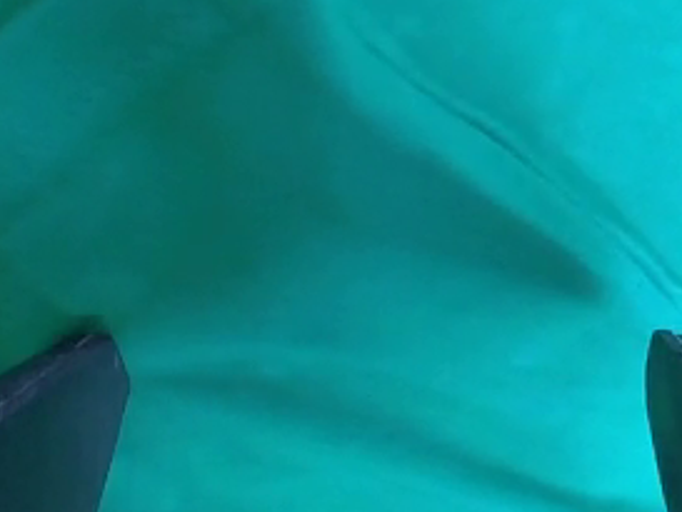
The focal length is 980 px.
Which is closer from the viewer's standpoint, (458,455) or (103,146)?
(103,146)

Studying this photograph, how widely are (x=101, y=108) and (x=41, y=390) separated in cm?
4.0

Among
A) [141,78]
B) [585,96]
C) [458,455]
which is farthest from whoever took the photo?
[458,455]

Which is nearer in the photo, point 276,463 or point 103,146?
point 103,146

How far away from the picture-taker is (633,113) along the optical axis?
16.4 centimetres

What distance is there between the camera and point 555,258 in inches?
6.79

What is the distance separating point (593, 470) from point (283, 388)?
72 mm

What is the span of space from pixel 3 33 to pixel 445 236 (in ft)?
0.24

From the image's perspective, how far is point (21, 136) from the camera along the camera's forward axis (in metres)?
0.14

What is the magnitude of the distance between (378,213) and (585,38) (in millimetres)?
44

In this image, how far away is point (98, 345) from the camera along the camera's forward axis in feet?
0.49

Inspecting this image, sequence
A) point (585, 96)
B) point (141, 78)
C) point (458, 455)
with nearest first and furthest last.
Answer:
point (141, 78) < point (585, 96) < point (458, 455)

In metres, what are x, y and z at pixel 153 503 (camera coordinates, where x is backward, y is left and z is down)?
(-0.169, 0.032, 0.042)

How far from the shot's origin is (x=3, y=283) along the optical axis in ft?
0.48

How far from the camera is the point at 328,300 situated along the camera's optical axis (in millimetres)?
162

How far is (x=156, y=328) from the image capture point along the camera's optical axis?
15.6cm

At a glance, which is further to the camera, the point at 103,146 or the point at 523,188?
the point at 523,188

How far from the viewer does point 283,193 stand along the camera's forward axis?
15.2cm

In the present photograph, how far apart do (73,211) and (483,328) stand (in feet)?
0.24

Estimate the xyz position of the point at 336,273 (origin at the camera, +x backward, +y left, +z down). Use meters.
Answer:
(-0.161, 0.001, 0.003)

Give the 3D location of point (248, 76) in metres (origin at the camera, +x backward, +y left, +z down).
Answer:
(-0.142, 0.013, -0.026)

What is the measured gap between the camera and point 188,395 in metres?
0.16
